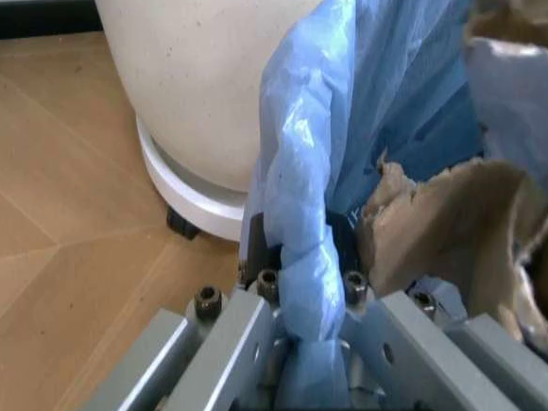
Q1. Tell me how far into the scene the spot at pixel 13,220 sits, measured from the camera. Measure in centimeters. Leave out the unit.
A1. 49.6

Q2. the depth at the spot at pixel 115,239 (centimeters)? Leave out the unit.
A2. 50.2

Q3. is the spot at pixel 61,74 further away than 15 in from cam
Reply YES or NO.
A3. YES.

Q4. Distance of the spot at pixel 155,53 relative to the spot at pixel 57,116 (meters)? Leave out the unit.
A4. 0.451

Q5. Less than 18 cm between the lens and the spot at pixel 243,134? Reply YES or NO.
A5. NO.

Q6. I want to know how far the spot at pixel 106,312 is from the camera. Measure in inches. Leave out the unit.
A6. 17.8

